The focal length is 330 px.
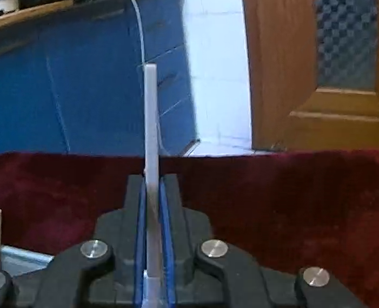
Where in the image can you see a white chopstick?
[151,120]

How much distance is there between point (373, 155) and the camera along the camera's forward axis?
15.00 inches

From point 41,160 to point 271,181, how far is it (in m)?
0.328

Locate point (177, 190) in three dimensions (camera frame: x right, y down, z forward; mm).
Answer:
(-4, 13, 113)

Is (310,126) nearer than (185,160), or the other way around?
(185,160)

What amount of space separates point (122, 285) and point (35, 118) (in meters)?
0.837

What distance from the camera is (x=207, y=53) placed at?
144.5cm

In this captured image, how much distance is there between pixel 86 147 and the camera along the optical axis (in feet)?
3.300

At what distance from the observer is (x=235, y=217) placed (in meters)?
0.334

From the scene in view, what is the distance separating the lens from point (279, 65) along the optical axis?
4.255 feet

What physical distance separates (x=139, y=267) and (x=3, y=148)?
0.789 metres

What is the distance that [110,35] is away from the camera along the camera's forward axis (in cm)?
100.7

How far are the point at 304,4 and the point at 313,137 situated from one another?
1.866ft

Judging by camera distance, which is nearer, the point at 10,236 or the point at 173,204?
the point at 173,204

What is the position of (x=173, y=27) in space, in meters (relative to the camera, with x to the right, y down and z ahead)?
(-0.062, -0.531, 1.329)

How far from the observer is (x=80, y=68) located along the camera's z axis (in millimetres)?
924

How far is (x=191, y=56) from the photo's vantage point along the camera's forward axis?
1.483 m

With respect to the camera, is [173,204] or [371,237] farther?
[371,237]
